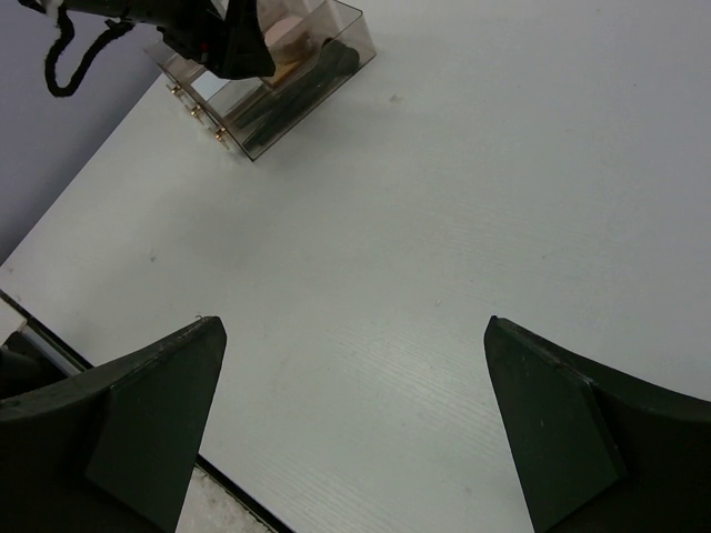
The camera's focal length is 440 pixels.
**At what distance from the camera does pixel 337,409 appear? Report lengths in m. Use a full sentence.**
Along the camera's viewing axis, pixel 337,409 is 0.371m out.

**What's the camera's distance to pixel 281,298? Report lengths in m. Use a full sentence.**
Seen from the camera, pixel 281,298 lies at a depth of 0.445m.

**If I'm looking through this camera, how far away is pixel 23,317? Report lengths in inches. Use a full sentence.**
Seen from the camera, pixel 23,317 lies at a depth of 22.8in.

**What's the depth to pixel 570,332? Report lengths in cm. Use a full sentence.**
In this image, the depth of pixel 570,332 is roughly 33.4cm.

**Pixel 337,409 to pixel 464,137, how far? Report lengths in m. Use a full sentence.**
Pixel 337,409 and pixel 464,137 are 0.302m apart.

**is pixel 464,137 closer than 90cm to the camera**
Yes

